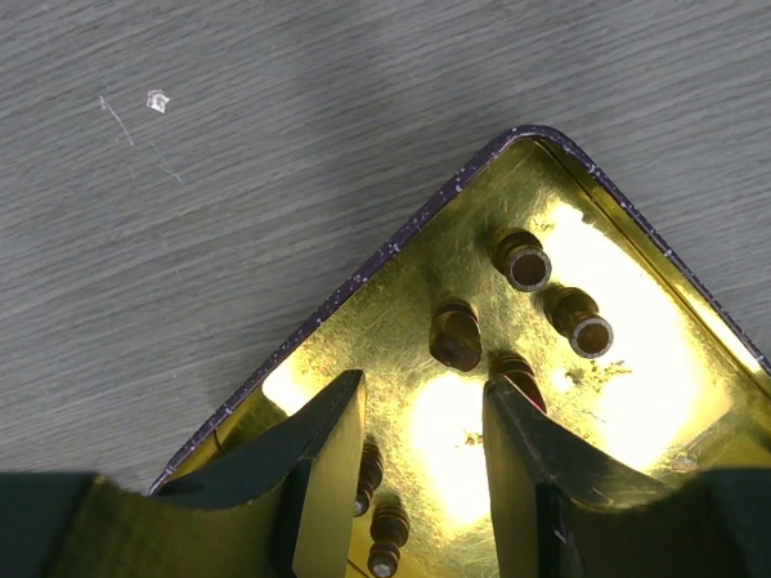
How far should the hand move laterally to line up with the gold tray @ (681, 404) (mm)? A rough figure will do. Write numbers in words.
ninety-seven millimetres right

Advance the TCP 40 millimetres along its approach direction: would it remain short of the gold tray @ (681, 404)?
nope

